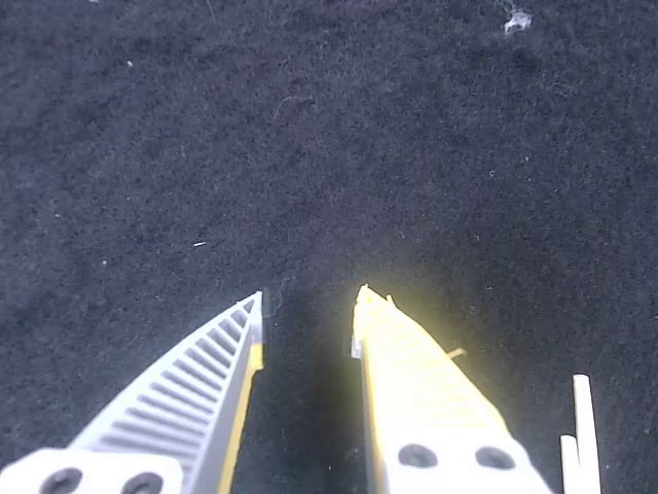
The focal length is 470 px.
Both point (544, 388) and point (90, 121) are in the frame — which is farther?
point (544, 388)

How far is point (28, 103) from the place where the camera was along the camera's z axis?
0.418ft

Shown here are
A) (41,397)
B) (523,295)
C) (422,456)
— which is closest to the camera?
(422,456)

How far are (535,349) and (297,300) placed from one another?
81 mm

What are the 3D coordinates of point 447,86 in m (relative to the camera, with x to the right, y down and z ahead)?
(0.041, -0.049, 0.148)

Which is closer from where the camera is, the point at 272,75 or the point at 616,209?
the point at 272,75

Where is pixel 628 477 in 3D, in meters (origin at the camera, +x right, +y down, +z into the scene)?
(0.108, 0.082, 0.161)

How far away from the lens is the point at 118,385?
133 mm

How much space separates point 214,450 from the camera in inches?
3.22

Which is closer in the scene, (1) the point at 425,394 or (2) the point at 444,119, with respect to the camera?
(1) the point at 425,394

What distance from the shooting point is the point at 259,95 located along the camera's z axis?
0.453ft

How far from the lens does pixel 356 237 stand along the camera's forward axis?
14.4 centimetres

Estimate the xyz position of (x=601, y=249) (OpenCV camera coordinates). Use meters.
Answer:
(0.097, 0.003, 0.159)

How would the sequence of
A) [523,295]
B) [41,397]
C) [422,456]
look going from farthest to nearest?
[523,295]
[41,397]
[422,456]

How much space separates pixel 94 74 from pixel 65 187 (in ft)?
0.106

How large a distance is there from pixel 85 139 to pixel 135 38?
0.031 meters

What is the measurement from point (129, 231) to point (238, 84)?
0.052 m

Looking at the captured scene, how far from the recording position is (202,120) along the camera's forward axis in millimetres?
135

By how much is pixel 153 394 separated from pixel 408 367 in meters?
0.051

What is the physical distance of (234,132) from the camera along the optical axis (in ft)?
0.449

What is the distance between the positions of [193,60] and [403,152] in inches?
2.67

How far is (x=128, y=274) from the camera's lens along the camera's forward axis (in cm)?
13.2

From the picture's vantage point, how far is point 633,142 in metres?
0.161
